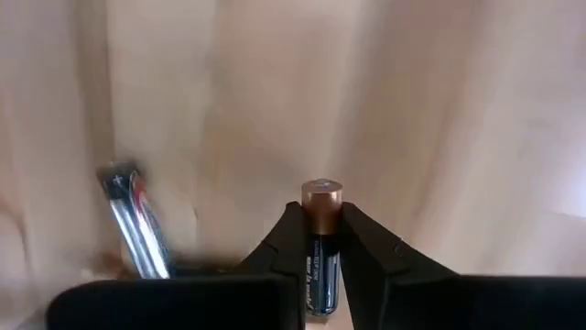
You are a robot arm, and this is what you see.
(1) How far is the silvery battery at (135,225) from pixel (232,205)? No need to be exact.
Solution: 0.04 metres or so.
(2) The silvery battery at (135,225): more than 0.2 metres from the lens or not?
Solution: No
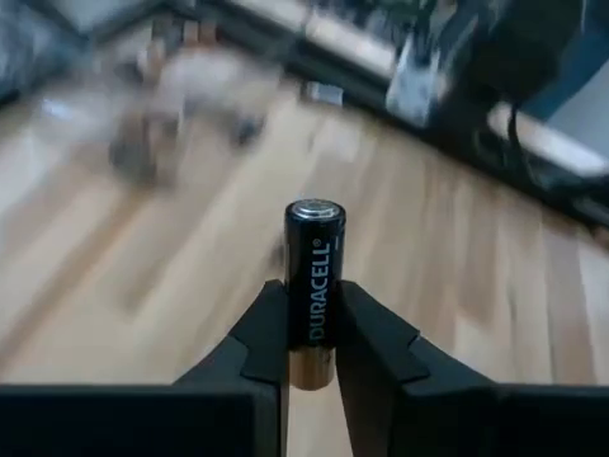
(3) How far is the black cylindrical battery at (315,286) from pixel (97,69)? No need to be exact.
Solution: 0.38 metres or so.
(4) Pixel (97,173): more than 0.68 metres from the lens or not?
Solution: No
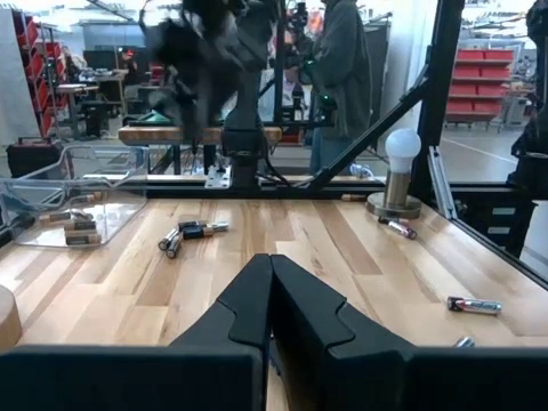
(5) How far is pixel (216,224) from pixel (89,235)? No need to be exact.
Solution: 0.20 metres or so.
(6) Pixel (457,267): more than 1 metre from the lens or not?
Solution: No
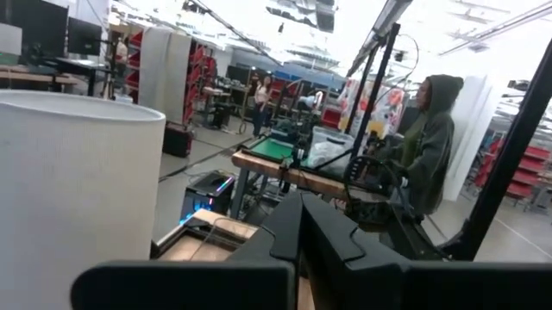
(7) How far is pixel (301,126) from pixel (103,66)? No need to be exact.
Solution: 3.05 metres or so.
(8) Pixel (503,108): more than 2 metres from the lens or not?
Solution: Yes
